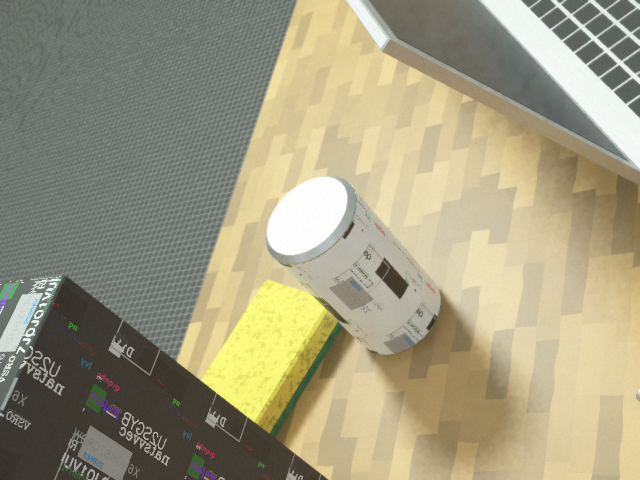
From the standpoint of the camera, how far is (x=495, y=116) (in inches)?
30.04

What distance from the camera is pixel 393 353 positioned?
67.6 centimetres

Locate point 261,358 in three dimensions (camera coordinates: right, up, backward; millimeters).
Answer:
(-41, -84, -714)

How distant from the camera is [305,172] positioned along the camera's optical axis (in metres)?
0.851

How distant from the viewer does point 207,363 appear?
2.558ft

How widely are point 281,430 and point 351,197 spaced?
18.6 cm

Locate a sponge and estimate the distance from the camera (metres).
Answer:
(273,354), 0.709 metres

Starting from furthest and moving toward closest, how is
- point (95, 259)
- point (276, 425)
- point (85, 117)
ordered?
point (85, 117), point (95, 259), point (276, 425)

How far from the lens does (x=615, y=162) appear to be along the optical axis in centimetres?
62.5

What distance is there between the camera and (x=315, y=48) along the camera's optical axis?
95.1 cm

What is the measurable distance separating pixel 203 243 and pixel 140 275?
0.540 ft

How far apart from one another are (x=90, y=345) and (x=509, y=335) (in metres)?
0.334

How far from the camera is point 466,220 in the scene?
0.717 meters

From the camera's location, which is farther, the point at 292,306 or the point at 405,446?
the point at 292,306

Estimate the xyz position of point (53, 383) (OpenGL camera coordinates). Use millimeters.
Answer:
(-96, -52, -363)

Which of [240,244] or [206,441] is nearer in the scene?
[206,441]

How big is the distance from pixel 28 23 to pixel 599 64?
2.857m

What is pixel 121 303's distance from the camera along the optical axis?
2.109 metres
